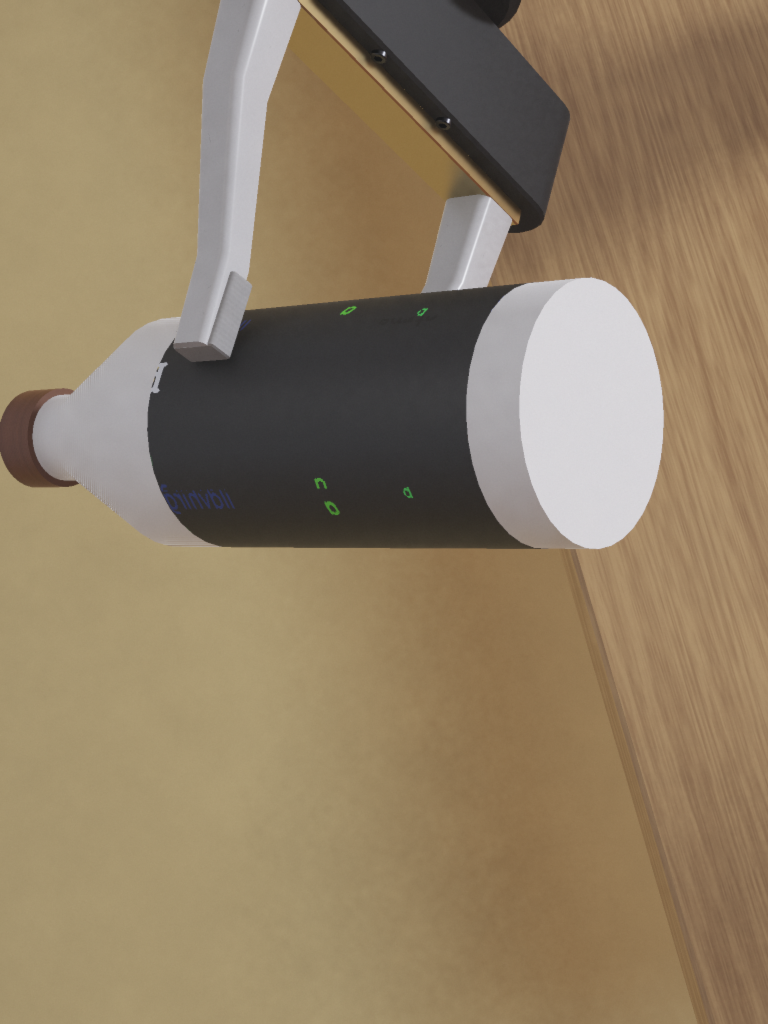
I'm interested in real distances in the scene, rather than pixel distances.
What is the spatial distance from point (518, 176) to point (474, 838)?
3.661 ft

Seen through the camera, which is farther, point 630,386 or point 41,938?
point 41,938

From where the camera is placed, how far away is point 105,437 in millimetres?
529

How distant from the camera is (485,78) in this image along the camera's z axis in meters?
0.58

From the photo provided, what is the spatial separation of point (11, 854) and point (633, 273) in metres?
1.00

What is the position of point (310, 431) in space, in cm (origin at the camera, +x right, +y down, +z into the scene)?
(-1.8, -2.0, 48.4)

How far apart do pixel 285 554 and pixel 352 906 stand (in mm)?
314

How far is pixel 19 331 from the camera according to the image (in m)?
1.78

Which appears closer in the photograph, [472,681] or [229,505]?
[229,505]

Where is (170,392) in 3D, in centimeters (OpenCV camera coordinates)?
(-5.7, -3.2, 51.5)

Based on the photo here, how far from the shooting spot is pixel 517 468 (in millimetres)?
449

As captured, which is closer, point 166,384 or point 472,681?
point 166,384

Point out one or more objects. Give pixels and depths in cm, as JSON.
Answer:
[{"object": "bottle", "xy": [369, 425], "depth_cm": 47.2}]

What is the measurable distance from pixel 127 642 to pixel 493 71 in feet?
3.82

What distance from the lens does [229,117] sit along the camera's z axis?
509 millimetres

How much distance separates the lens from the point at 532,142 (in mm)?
605

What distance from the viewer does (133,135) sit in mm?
1842

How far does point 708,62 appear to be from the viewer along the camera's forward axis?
0.86 metres
